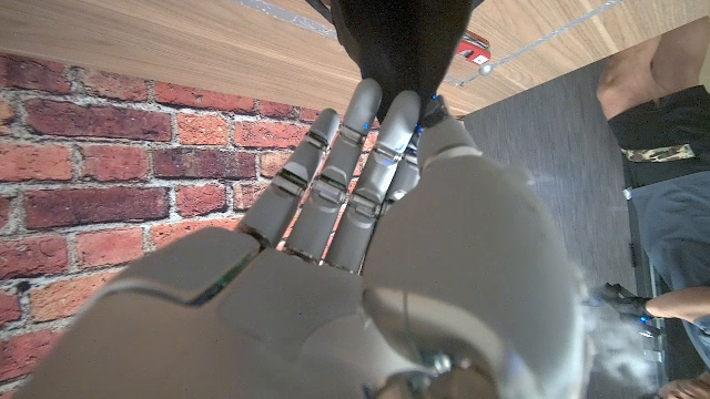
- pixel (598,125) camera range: 1414 mm
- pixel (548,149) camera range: 1594 mm
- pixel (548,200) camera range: 1607 mm
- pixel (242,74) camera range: 479 mm
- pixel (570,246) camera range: 1533 mm
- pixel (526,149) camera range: 1688 mm
